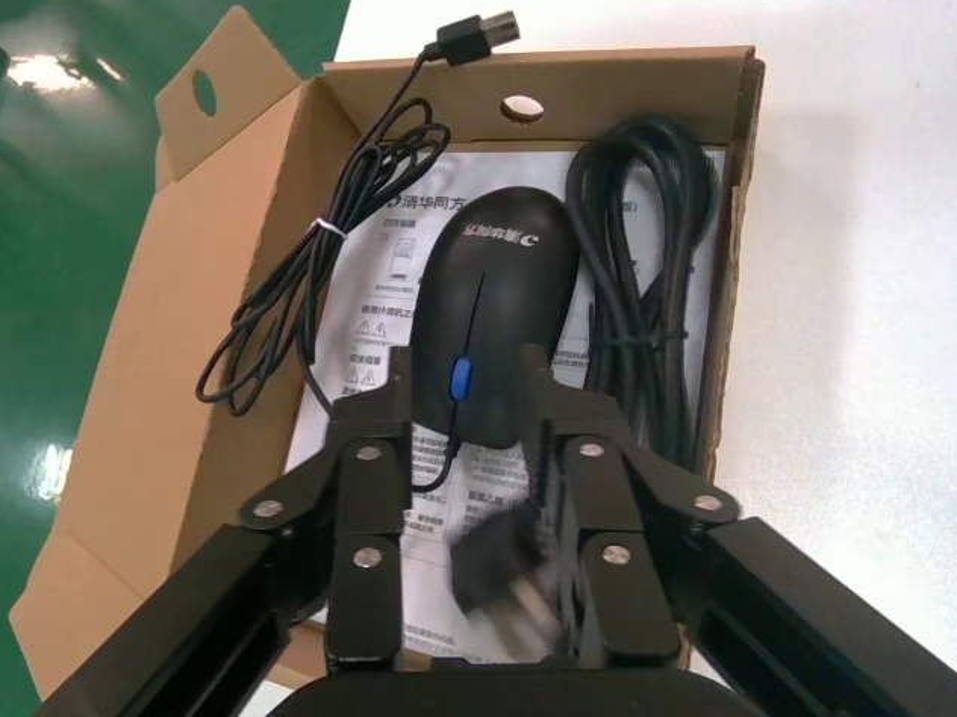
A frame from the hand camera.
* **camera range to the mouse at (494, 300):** 25.7 cm
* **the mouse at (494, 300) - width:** 6.0 cm
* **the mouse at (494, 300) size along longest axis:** 10.8 cm
